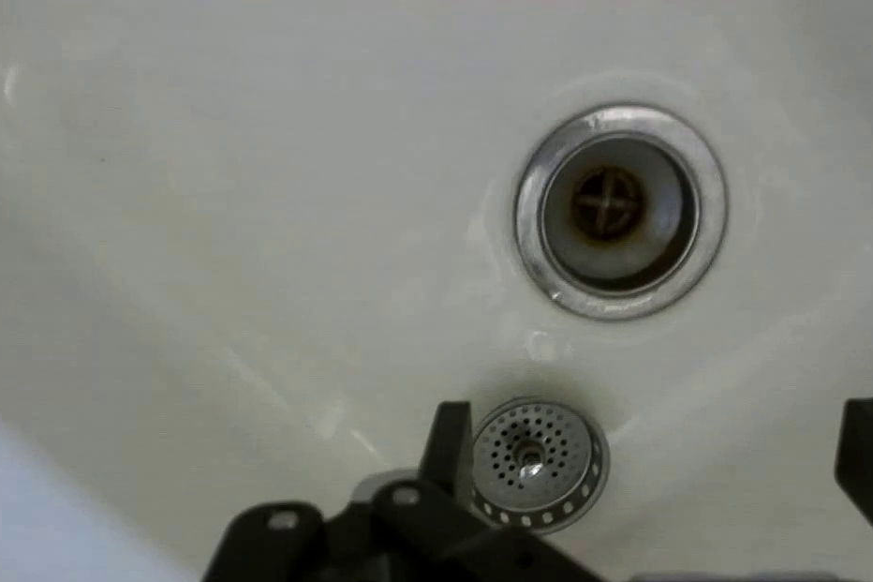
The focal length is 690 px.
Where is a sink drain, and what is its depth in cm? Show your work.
Position in the image: (620, 216)
Endpoints: (621, 106), (621, 319)
Span in the image = 319 - 106 = 213 px
Physical span ≈ 11.2 cm
Distance from the camera = focal length * physical span / span in the image = 690 * 11.2 / 213 = 36.3 cm
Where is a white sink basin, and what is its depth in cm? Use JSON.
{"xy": [229, 282], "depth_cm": 35.9}
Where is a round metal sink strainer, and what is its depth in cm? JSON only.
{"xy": [540, 453], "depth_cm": 39.4}
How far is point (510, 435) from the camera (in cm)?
38.9
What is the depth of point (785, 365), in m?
0.398
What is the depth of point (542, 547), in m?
0.094
